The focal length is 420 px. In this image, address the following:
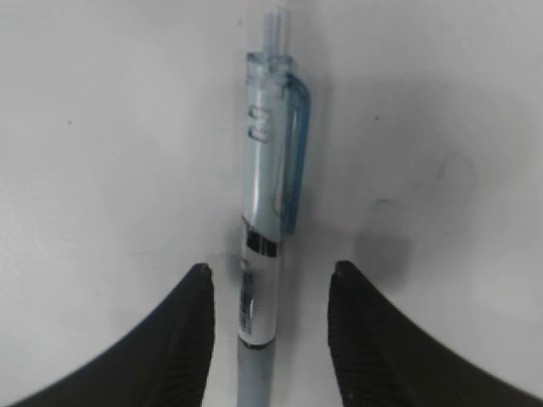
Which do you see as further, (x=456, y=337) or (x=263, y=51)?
(x=456, y=337)

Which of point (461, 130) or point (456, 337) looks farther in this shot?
point (456, 337)

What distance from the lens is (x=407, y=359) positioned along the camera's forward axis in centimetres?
7.2

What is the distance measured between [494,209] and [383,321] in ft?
0.167

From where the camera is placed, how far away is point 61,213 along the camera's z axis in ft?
0.407

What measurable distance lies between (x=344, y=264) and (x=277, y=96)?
5.0cm

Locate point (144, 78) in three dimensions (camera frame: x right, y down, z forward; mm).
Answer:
(-32, -28, 105)

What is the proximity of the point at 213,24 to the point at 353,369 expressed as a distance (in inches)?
3.38

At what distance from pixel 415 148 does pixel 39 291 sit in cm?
12.5

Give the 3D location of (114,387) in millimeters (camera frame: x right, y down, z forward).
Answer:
(-24, 31, 64)

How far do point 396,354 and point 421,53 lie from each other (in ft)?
0.219

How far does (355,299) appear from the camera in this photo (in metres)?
0.094

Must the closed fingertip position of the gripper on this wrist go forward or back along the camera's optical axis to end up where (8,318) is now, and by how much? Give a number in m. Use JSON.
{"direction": "forward", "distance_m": 0.023}

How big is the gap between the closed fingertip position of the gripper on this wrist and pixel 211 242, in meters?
0.020

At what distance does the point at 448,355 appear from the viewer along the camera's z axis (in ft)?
0.242

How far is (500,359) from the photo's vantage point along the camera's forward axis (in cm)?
13.4

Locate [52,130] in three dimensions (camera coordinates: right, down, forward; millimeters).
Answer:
(-60, -16, 113)

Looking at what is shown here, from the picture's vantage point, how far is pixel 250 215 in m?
0.110

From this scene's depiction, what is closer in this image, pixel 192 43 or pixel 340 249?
pixel 192 43

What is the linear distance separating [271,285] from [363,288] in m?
0.030

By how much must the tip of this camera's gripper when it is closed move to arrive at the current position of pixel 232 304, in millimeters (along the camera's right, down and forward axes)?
(-12, 12, 12)

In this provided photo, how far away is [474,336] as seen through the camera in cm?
13.1

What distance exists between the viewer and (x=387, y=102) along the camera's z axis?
10.3cm

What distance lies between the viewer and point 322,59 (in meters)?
0.100

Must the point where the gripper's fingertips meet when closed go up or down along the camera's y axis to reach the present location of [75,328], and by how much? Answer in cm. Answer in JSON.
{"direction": "down", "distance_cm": 2.3}
